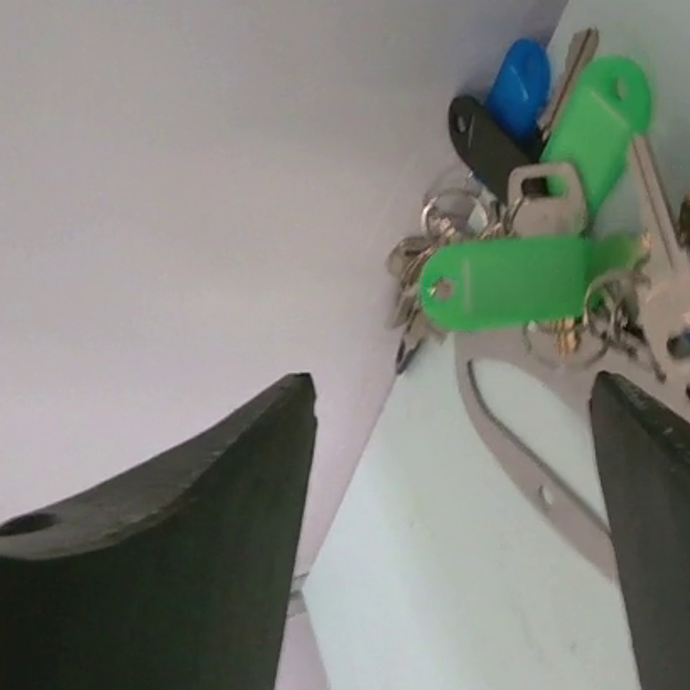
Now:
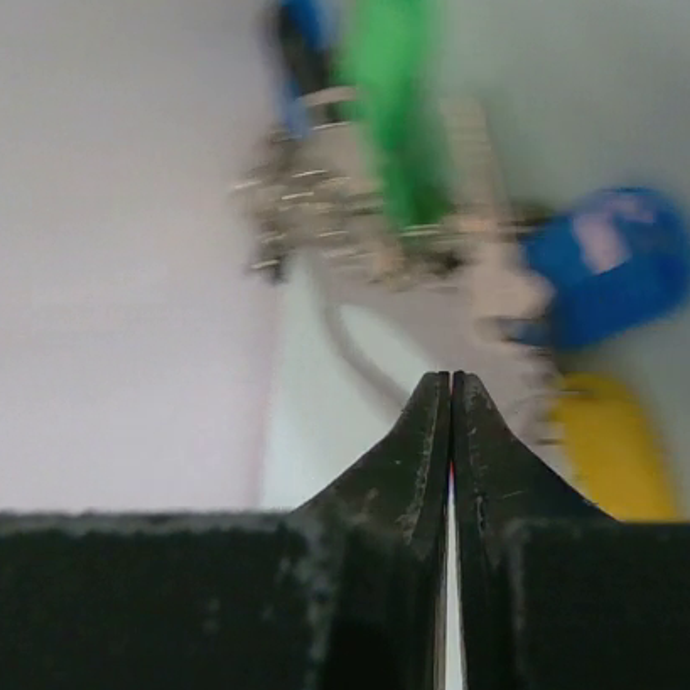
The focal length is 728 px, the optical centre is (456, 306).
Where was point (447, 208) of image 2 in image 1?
[623, 258]
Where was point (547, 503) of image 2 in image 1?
on the gripper
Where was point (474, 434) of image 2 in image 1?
on the gripper
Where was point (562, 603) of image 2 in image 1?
on the gripper
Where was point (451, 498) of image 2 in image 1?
on the gripper
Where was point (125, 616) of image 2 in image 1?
on the gripper
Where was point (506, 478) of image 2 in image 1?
on the gripper
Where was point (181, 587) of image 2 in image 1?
on the gripper
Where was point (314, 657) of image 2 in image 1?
on the gripper
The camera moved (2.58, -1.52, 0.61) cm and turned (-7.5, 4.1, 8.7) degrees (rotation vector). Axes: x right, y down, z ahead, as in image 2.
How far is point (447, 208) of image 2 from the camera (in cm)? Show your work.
In image 1: (623, 258)
Lens distortion: small
Corrected for the turn = (623, 258) rotated by (7.5, -4.1, -8.7) degrees = (555, 141)
Parallax in x = 555 - 447 = 108 px
Pixels from centre = 555 - 456 = 99 px
Depth = (focal length * move right - pixels from centre * move ahead) / parallax = (728 * 2.58 - 99 * 0.61) / 108 = (1878.24 - 60.39) / 108 = 1817.85 / 108 = 16.8 cm
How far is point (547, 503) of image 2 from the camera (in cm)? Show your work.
In image 1: it moves with the camera, so can't triangulate
Estimated depth ≈ 8.2 cm
